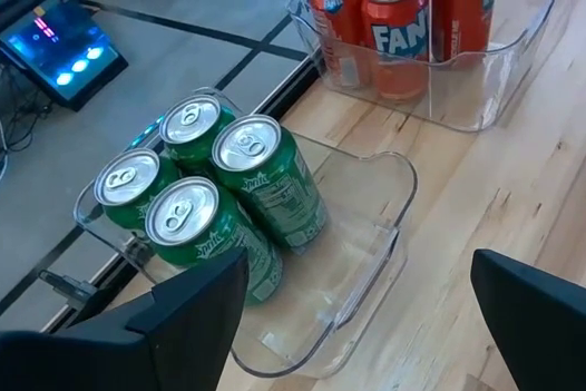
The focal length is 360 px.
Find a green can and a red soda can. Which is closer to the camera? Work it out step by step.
Green can: at (198, 224), depth ≈ 23.9 cm
Red soda can: at (348, 74), depth ≈ 41.6 cm
Depths: 23.9 < 41.6
Closer to the camera: green can
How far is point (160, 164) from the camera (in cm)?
27.8
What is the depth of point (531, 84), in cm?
39.8
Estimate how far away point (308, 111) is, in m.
0.458
